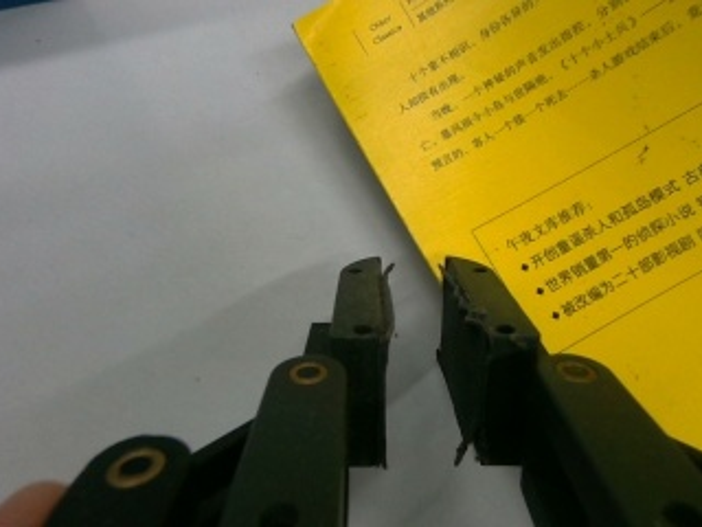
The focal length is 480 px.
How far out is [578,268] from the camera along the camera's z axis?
9.2cm

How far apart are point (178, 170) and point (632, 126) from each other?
0.359 feet

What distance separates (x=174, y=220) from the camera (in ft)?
0.376

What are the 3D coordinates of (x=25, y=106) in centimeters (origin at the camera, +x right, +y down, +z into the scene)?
(-8.0, -3.9, 12.0)

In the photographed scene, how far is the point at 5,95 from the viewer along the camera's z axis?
121mm

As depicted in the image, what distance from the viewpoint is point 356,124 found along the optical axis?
103 mm

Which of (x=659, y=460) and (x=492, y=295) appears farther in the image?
(x=492, y=295)

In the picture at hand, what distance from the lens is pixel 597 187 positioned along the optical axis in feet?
0.336

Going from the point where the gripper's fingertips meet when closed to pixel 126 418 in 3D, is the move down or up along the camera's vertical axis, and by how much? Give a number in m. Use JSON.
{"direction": "down", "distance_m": 0.022}

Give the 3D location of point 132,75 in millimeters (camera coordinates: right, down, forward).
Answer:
(-59, -51, 131)

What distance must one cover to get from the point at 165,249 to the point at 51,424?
4.1cm

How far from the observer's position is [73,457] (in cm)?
9.0

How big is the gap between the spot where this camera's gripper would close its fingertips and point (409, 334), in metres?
0.010

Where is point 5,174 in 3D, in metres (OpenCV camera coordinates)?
(-0.078, -0.020, 0.112)

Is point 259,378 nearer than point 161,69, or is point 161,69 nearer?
point 259,378

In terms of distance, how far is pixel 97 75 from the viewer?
129mm

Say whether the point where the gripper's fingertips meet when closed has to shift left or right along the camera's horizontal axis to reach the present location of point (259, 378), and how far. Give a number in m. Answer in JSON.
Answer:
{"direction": "left", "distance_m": 0.035}

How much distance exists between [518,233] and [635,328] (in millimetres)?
28

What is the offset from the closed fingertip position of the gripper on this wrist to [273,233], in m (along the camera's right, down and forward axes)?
(-0.035, -0.015, 0.005)

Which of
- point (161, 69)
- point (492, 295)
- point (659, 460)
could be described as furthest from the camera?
point (161, 69)

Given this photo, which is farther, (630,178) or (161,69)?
(161,69)

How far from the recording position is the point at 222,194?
120 mm

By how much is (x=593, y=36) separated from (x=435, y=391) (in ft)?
0.305

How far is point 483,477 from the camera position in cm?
10.1

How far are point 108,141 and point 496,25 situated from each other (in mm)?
101

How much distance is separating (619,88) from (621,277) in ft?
0.155

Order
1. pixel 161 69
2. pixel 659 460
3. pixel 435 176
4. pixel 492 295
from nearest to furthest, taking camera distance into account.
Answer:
1. pixel 659 460
2. pixel 492 295
3. pixel 435 176
4. pixel 161 69
